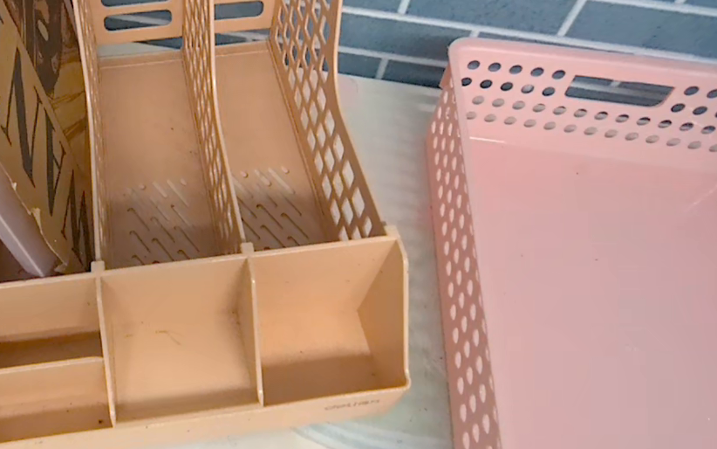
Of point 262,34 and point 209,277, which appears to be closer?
point 209,277

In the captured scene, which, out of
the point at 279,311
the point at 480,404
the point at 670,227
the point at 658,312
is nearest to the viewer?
the point at 480,404

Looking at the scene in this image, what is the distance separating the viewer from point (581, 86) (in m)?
0.489

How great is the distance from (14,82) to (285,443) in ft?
0.803

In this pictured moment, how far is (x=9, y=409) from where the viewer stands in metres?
0.299

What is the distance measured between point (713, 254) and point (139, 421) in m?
0.417

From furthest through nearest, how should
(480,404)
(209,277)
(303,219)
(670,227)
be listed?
(670,227) → (303,219) → (480,404) → (209,277)

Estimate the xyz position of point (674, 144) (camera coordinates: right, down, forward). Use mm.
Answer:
(214, -58, 504)

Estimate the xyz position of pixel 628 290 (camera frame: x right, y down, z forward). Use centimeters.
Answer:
(17.0, 3.8, 47.5)

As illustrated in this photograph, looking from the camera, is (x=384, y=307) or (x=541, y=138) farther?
(x=541, y=138)

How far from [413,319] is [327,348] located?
6.3 centimetres

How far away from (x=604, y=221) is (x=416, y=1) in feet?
0.676

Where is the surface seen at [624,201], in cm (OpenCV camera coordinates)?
(18.7, -2.0, 51.9)

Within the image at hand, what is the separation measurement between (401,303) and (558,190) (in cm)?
21.8

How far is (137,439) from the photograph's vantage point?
0.313m

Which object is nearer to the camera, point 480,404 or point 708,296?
point 480,404

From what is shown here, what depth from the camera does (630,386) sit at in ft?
1.431

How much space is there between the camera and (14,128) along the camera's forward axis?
0.790ft

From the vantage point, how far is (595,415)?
42.0 centimetres

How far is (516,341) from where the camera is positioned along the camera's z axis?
0.432 m

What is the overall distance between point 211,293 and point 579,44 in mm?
367

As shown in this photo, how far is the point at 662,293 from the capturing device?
481mm

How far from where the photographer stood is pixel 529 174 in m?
0.509
